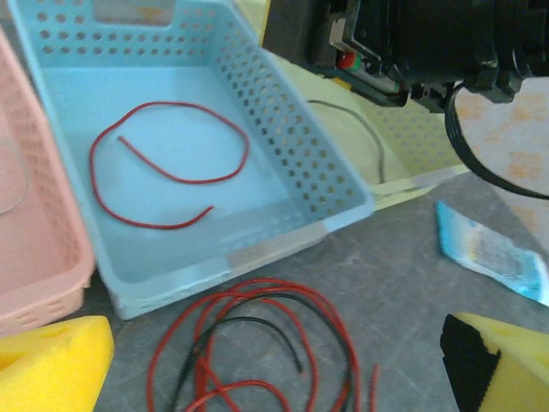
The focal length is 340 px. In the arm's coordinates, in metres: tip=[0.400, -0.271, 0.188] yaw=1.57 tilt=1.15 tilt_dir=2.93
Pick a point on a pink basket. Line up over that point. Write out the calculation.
Pink basket: at (46, 257)
Going straight down, the gripper lands at: (171, 404)
Offset right in the picture ≈ -0.102 m
Offset up in the picture ≈ 0.086 m
Picture right, in the arm's axes = (cos(yaw), sin(yaw)) = (cos(1.57), sin(1.57)) = (0.001, 1.000)
Picture up, in the arm's axes = (-sin(yaw), cos(yaw)) = (-1.000, 0.001)
Move = offset right × picture right + offset up × picture up = -0.102 × (0.001, 1.000) + 0.086 × (-1.000, 0.001) = (-0.086, -0.102) m
Goal = tip + move = (0.400, -0.271) + (-0.086, -0.102) = (0.314, -0.373) m
Length of the move = √((-0.086)² + (-0.102)²) = 0.133 m
Lined up before the move (within 0.02 m)? 0.133 ≥ 0.02, so no
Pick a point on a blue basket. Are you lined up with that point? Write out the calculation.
Blue basket: at (296, 192)
Going straight down, the gripper lands at: (171, 404)
Offset right in the picture ≈ 0.091 m
Offset up in the picture ≈ 0.194 m
Picture right, in the arm's axes = (cos(yaw), sin(yaw)) = (cos(1.57), sin(1.57)) = (0.001, 1.000)
Picture up, in the arm's axes = (-sin(yaw), cos(yaw)) = (-1.000, 0.001)
Move = offset right × picture right + offset up × picture up = 0.091 × (0.001, 1.000) + 0.194 × (-1.000, 0.001) = (-0.194, 0.091) m
Goal = tip + move = (0.400, -0.271) + (-0.194, 0.091) = (0.206, -0.180) m
Length of the move = √((-0.194)² + 0.091²) = 0.214 m
Lined up (within 0.02 m)? 0.214 ≥ 0.02, so no
